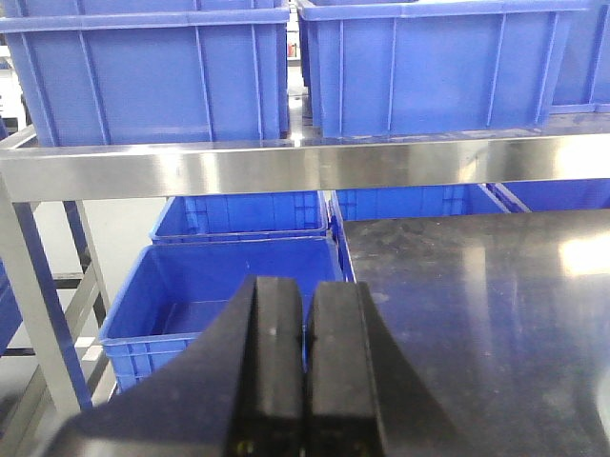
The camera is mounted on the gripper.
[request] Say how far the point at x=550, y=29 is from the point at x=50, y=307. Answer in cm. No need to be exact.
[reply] 75
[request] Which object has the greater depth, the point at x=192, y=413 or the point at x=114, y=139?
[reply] point at x=114, y=139
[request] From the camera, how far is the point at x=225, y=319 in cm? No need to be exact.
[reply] 10
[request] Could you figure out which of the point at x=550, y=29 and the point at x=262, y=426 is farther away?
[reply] point at x=550, y=29
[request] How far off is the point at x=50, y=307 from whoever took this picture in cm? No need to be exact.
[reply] 66
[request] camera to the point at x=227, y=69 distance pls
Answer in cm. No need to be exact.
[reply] 58
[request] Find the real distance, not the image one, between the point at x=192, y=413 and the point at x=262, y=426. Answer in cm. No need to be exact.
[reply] 2
